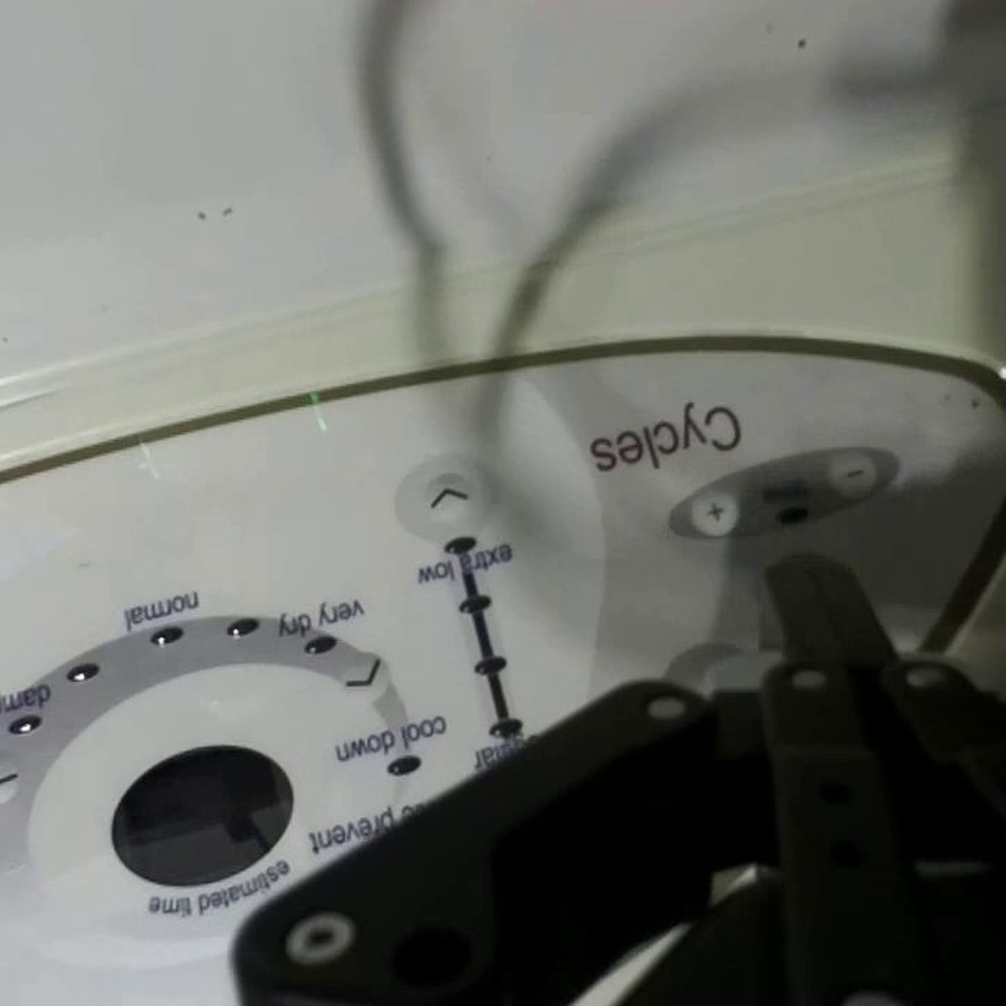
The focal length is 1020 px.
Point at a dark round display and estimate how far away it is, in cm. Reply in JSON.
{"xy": [206, 808], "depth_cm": 19.7}
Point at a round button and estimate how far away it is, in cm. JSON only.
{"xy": [714, 514], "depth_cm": 21.4}
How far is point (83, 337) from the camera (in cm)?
21.8
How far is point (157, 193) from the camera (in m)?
0.20
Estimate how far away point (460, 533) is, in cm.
20.9
